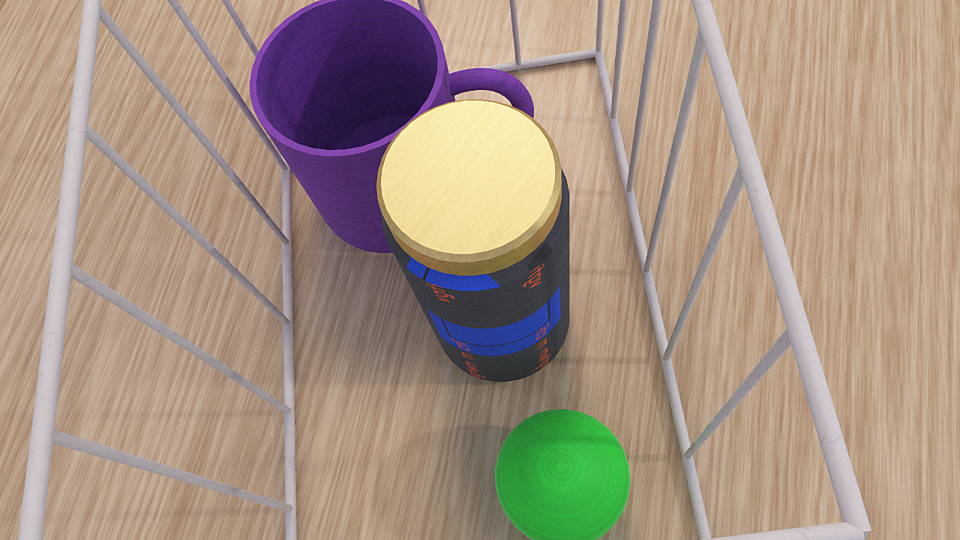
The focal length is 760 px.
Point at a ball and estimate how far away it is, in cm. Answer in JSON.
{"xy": [562, 476], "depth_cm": 29.6}
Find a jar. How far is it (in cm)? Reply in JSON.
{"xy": [481, 234], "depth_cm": 24.1}
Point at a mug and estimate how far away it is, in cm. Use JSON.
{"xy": [355, 100], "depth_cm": 41.4}
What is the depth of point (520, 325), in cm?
29.6
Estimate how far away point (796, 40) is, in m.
0.430
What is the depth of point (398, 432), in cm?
36.7
